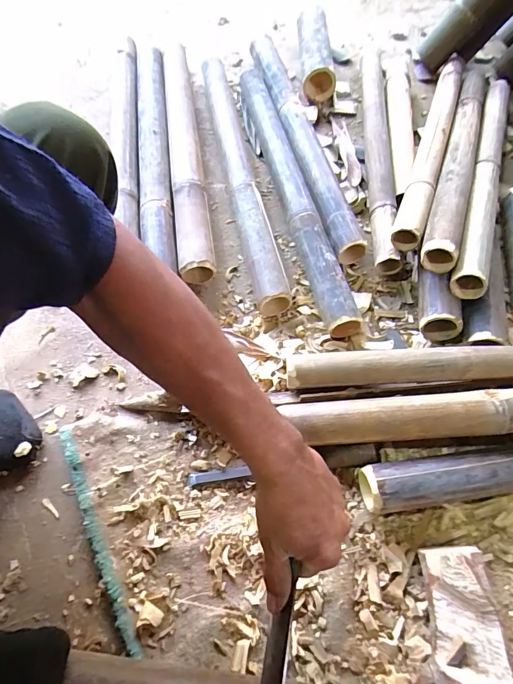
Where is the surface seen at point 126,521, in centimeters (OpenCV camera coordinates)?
(-16.1, 22.2, 48.2)

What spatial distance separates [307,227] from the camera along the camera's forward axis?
2.077 feet

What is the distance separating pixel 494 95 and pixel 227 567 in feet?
3.346

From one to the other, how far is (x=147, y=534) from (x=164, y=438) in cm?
11.8

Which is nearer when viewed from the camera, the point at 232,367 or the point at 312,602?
the point at 232,367

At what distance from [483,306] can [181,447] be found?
478 mm

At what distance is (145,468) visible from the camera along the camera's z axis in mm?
512

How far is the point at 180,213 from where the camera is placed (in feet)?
2.134

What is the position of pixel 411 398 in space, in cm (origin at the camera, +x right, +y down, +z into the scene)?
(19.8, 7.3, 49.7)

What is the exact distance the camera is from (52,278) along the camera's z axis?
0.242m

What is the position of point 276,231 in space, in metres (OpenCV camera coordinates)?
(0.036, -0.199, 0.701)

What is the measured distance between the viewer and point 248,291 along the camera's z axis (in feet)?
2.113

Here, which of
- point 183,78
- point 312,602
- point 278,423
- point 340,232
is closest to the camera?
point 278,423

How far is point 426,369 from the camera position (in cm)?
50.7

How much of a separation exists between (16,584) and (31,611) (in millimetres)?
35

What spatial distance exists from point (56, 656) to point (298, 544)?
25.5 centimetres

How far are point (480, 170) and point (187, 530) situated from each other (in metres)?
0.722

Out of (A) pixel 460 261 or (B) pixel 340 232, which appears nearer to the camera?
(A) pixel 460 261

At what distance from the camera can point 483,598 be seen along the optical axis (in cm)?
41.1

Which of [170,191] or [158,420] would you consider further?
[170,191]

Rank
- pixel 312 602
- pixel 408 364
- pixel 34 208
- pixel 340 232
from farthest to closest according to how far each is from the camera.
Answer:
pixel 340 232 → pixel 408 364 → pixel 312 602 → pixel 34 208

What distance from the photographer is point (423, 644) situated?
0.431 meters

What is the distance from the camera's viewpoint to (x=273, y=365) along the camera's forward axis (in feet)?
1.834
